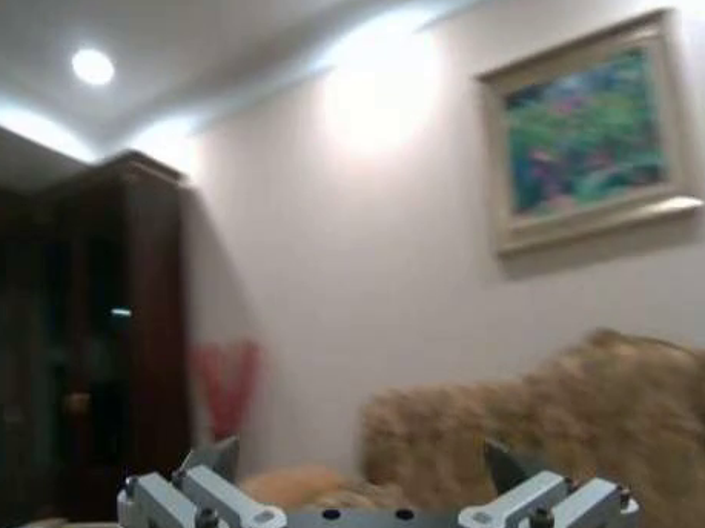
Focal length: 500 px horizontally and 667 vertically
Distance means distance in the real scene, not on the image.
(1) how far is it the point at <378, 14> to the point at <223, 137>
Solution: 1.10 m
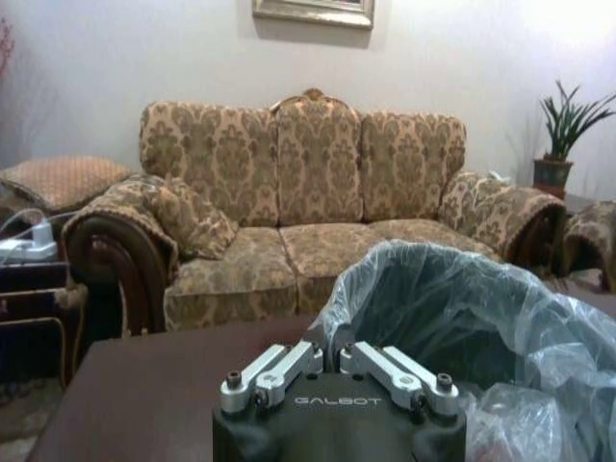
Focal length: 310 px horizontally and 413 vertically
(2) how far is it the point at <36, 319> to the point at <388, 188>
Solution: 1.83 m
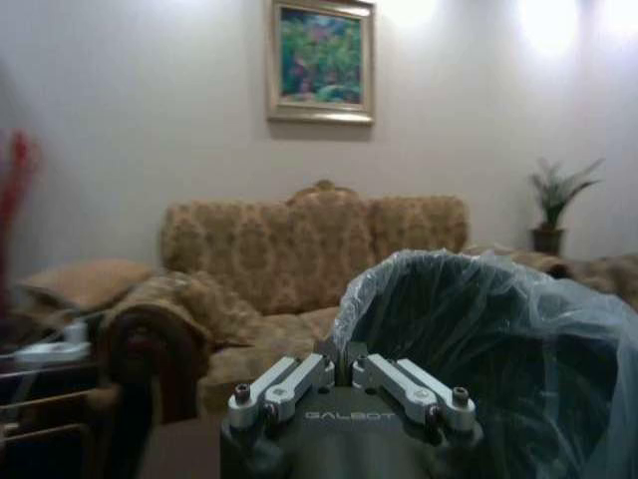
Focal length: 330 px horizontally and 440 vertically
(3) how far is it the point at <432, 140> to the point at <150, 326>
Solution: 2.27 m
